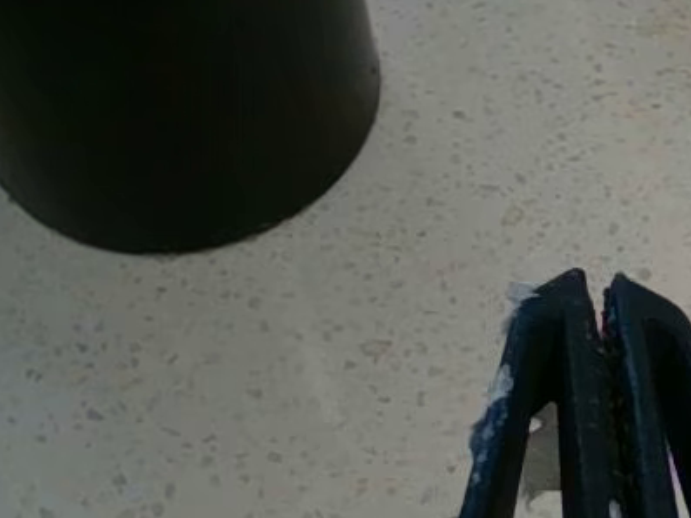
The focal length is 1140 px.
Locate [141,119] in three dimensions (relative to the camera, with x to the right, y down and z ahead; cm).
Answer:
(-5.4, -3.7, 31.6)

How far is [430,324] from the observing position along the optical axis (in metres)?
0.344

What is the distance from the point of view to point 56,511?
32.4cm

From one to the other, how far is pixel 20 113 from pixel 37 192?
4.0 centimetres

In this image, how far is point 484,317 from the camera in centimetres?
34.2

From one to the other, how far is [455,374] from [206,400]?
7.5 cm

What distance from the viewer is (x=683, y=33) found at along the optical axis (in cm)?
39.7

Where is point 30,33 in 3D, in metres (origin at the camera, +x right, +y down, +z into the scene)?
(-0.077, -0.055, 0.295)

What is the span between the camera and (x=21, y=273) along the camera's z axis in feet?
1.211

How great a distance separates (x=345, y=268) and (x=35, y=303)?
9.7cm

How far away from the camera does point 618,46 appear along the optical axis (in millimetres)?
397

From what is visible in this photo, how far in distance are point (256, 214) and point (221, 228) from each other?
0.46 inches

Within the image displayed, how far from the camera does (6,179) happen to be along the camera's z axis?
1.225 ft

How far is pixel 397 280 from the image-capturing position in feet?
1.160

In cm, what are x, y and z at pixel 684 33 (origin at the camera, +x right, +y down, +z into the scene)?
(12.2, -8.1, 39.7)

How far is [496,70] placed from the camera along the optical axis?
396 millimetres

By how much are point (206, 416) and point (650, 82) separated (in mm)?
190

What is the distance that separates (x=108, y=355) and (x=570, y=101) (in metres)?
0.175
